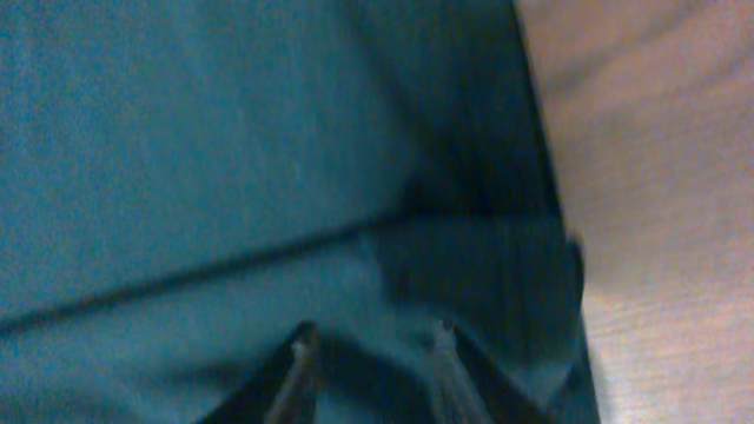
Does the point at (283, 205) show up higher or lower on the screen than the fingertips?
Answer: higher
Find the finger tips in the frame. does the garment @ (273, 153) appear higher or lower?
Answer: higher
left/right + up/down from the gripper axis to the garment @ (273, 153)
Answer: left 4.1 cm; up 2.8 cm
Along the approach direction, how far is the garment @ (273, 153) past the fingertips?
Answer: approximately 7.8 cm
